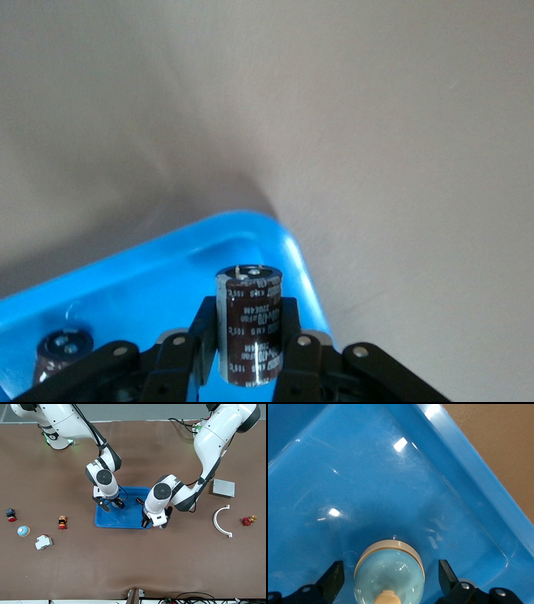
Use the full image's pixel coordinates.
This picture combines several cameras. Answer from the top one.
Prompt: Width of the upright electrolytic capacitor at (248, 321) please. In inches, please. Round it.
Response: About 1in across.

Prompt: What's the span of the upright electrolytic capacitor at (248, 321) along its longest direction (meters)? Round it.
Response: I'd put the upright electrolytic capacitor at (248, 321) at 0.05m.

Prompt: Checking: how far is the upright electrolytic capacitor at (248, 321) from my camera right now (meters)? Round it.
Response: The upright electrolytic capacitor at (248, 321) sits about 0.13m away.

